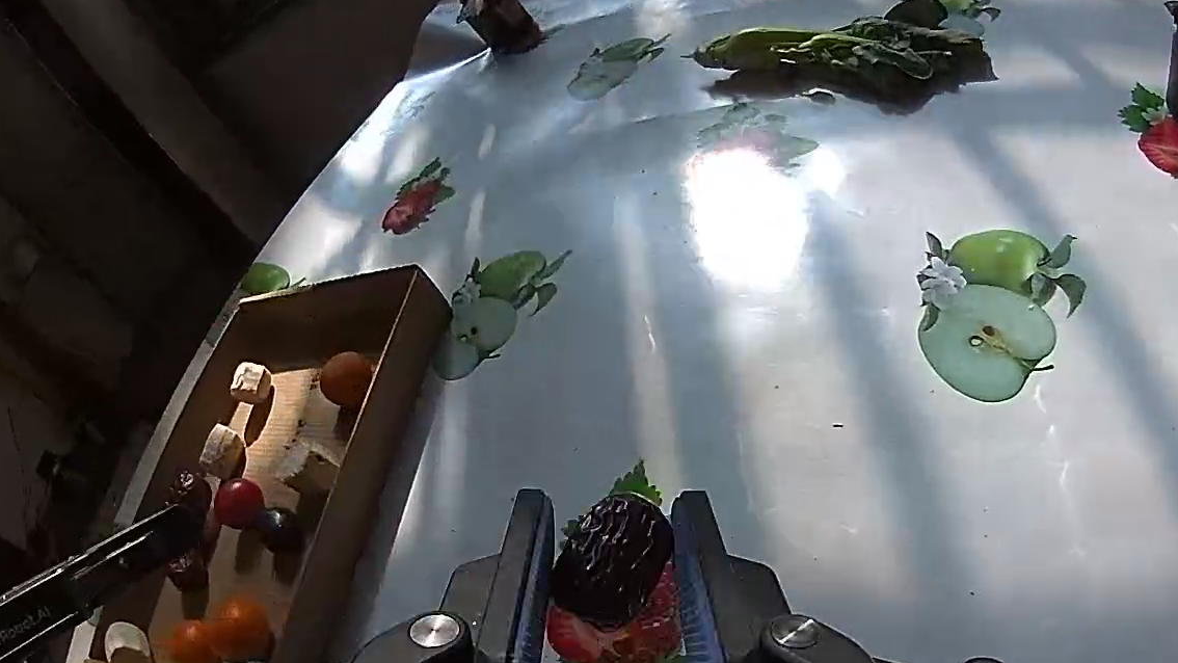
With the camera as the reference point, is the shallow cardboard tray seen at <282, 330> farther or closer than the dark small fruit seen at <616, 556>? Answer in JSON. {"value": "farther"}
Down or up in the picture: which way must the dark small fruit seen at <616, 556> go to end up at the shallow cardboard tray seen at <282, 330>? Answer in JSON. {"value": "up"}
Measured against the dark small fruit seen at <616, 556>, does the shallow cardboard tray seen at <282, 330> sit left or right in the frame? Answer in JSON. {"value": "left"}
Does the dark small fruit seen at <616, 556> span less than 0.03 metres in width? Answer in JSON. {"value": true}
